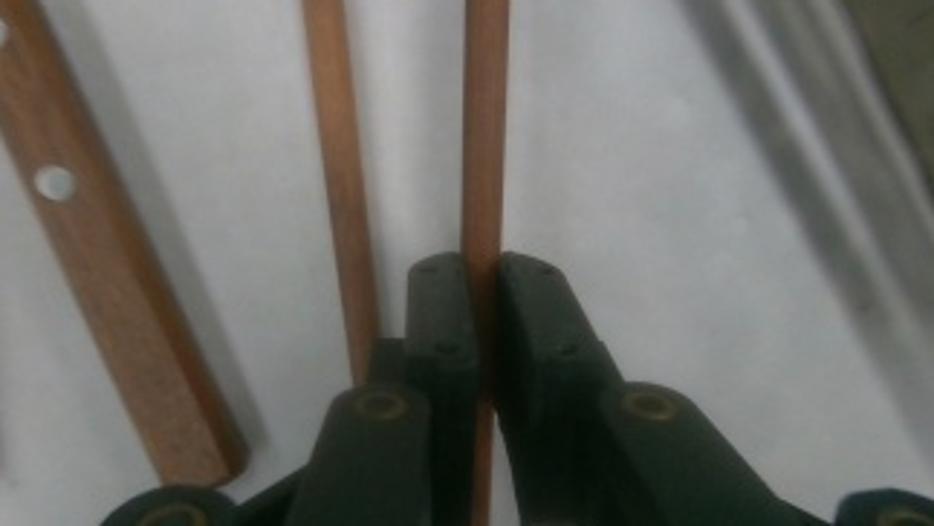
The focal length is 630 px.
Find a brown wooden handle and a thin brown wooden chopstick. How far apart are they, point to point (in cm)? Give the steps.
Brown wooden handle: pixel (134, 313), depth ≈ 11.1 cm
Thin brown wooden chopstick: pixel (342, 171), depth ≈ 11.9 cm
Difference across the image ≈ 4.5 cm
Depth difference = 11.9 - 11.1 = 0.8 cm
Distance = √(difference across the image² + depth difference²) = √(4.5² + 0.8²) = 4.6 cm
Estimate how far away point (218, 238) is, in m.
0.121
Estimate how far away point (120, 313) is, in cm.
11.1
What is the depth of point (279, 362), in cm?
12.5
